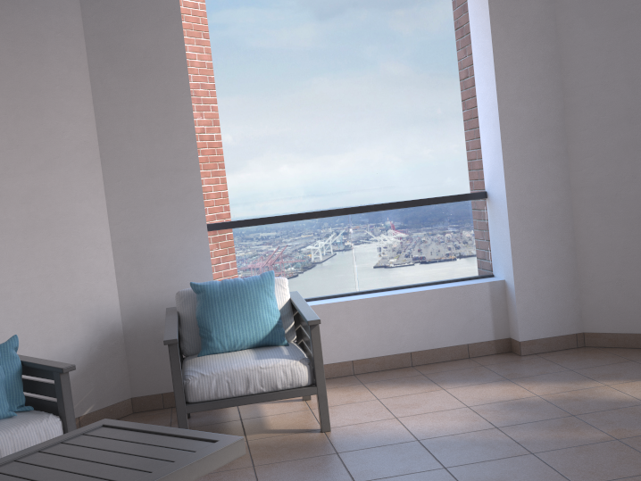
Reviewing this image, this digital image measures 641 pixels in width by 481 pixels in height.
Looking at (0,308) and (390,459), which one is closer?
(390,459)

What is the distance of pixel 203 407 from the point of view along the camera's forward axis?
3.98 meters

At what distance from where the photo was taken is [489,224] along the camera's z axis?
5544 mm

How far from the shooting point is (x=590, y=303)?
5.30 meters

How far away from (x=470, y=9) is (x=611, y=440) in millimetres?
3092

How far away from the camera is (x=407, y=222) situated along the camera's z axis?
5.46 metres

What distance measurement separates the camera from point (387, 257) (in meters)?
5.45

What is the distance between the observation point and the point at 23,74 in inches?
171

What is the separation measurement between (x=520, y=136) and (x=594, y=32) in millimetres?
779

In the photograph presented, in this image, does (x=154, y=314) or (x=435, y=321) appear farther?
(x=435, y=321)

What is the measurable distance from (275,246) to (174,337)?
59.4 inches

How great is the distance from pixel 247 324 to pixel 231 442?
1793 mm

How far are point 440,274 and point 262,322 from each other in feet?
5.41

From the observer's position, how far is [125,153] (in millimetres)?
4780

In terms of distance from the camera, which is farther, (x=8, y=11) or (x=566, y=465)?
(x=8, y=11)

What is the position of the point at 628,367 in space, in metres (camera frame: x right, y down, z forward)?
(1.82, 0.75, 4.74)

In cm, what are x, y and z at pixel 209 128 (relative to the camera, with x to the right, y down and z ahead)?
(-111, -112, 785)

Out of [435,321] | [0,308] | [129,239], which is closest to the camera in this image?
[0,308]

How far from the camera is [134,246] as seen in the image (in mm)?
4816

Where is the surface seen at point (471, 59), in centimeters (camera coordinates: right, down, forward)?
(104, -125, 551)

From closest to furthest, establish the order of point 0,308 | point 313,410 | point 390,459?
point 390,459 → point 0,308 → point 313,410

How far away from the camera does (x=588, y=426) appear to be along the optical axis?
3.78 metres

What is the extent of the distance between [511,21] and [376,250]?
1.73 meters
